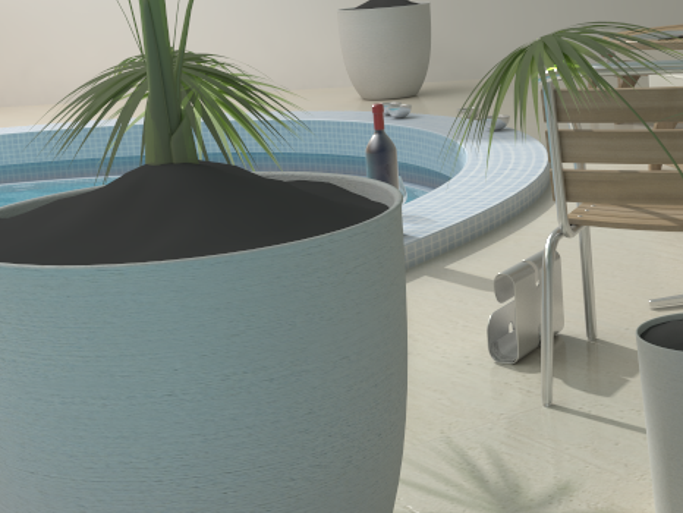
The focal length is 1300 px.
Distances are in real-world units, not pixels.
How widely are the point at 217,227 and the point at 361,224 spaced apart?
19 centimetres

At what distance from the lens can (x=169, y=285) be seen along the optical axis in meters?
1.55

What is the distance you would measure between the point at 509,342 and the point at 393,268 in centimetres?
154

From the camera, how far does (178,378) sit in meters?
1.58

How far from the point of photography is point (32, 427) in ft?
5.39

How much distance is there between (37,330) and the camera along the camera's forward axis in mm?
1597

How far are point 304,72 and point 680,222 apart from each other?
24.8 feet

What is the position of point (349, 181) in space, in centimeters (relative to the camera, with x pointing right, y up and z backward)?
(1, 12, -205)

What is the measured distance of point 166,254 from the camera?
1640mm

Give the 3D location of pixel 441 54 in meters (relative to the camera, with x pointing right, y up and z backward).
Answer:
(0.77, 1.56, -10.01)

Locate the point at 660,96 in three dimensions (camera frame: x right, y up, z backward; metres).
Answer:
(0.65, 0.33, -2.67)

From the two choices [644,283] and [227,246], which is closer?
[227,246]

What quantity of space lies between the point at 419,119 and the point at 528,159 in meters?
1.69

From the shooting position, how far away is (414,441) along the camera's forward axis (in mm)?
2708

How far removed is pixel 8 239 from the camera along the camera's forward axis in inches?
71.6

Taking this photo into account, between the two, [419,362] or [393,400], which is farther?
[419,362]

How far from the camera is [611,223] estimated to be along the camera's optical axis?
2.92 meters

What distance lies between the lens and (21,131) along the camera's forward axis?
8.22 metres

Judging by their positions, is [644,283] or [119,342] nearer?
[119,342]

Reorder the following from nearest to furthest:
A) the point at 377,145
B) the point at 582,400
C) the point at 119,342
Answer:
the point at 119,342 → the point at 582,400 → the point at 377,145

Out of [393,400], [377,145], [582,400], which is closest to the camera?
[393,400]

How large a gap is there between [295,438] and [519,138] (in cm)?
471

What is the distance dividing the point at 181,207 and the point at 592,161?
1.30m
